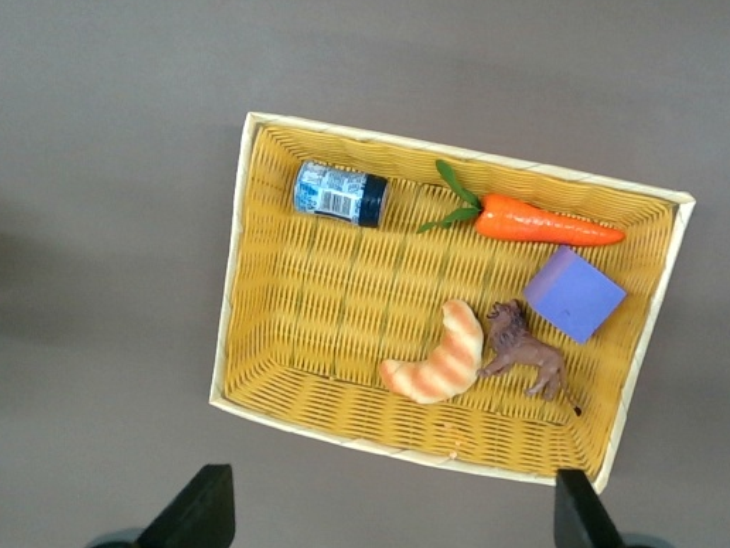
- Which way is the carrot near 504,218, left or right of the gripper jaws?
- Right
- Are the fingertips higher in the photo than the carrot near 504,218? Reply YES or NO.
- NO
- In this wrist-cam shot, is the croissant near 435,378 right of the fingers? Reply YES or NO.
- YES
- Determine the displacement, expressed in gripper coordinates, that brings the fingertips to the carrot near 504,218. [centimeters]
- 6.8 cm right, 7.7 cm up and 28.7 cm forward
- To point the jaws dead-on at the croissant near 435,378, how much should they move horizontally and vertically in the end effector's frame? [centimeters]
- 1.3 cm right and 5.6 cm down
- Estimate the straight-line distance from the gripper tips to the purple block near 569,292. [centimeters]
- 29.8 cm
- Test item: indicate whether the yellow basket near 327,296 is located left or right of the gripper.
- Left
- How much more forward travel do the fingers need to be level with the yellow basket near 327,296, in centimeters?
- 33.4 cm
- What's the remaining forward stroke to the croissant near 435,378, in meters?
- 0.292 m
